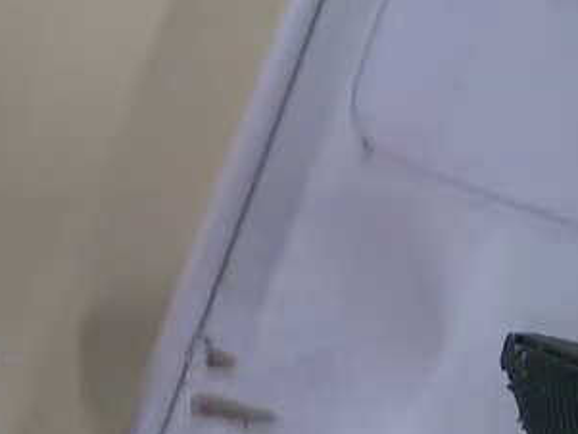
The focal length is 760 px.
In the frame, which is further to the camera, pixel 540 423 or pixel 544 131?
pixel 544 131

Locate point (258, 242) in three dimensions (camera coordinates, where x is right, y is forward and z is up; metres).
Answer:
(-0.005, 0.124, -0.004)

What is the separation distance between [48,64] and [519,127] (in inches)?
3.15

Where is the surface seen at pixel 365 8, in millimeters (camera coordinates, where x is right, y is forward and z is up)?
(12, 132, 34)

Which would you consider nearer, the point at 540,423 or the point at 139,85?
the point at 540,423

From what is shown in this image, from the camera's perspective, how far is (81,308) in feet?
0.399

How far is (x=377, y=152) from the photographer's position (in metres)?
0.128

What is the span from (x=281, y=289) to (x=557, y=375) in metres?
0.045

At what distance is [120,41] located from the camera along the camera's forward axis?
0.435ft

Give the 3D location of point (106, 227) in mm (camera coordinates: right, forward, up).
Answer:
(-30, 125, -2)

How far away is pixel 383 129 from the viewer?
12.9cm

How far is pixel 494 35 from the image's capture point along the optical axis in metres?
0.135

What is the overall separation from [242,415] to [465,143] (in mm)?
57

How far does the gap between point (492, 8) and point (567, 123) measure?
23mm

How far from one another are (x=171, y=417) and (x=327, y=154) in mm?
49

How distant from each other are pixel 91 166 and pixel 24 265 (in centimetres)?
2.0

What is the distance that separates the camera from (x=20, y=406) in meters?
0.116

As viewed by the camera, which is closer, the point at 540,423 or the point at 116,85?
the point at 540,423

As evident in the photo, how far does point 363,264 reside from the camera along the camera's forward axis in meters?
0.125

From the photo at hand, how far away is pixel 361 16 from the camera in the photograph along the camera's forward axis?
0.132 metres

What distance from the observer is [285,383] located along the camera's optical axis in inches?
4.74
